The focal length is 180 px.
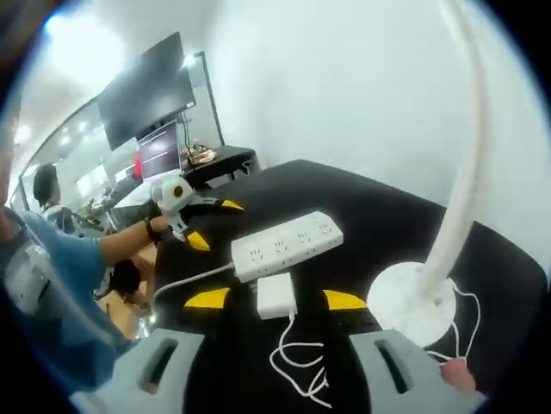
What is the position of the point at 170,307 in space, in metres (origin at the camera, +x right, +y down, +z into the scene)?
(-0.195, 0.178, 0.256)

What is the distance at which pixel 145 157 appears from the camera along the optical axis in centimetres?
75.7

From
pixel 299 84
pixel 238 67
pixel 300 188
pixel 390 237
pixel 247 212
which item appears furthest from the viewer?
pixel 238 67

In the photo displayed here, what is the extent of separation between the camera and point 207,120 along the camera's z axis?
7.607ft

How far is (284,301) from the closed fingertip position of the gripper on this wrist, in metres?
0.110

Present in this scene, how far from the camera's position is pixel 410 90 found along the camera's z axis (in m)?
0.296

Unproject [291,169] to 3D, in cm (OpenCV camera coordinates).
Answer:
(6.3, -17.5, 78.9)

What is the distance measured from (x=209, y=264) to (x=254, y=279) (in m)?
0.114

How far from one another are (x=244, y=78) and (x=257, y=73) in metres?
0.255

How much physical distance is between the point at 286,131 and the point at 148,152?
29.87 inches

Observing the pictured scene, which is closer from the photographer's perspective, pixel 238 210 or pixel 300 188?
pixel 238 210

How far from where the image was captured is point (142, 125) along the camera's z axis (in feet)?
1.957

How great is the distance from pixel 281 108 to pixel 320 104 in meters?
0.320

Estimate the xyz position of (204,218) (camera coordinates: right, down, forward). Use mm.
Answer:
(-225, 29, 537)

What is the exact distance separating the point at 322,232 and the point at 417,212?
0.857 feet

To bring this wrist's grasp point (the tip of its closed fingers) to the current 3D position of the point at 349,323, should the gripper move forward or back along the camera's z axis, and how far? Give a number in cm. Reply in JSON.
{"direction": "back", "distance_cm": 6.5}

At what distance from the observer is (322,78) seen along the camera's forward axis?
21.78 inches

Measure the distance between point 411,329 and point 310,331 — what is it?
13.4 cm

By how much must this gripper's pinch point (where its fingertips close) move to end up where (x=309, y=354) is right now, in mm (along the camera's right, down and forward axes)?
(28, 120, 39)

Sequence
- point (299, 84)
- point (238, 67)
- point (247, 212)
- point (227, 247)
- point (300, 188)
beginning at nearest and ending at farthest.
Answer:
point (227, 247) → point (247, 212) → point (300, 188) → point (299, 84) → point (238, 67)

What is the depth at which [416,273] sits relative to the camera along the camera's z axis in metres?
0.207

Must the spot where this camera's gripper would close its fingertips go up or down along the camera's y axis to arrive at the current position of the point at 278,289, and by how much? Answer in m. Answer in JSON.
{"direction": "down", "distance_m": 0.055}

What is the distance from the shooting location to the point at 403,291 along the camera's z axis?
0.192 metres

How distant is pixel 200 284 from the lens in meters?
0.302

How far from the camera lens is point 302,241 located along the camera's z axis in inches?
12.75

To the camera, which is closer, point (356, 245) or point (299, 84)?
point (356, 245)

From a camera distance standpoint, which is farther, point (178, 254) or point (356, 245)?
point (178, 254)
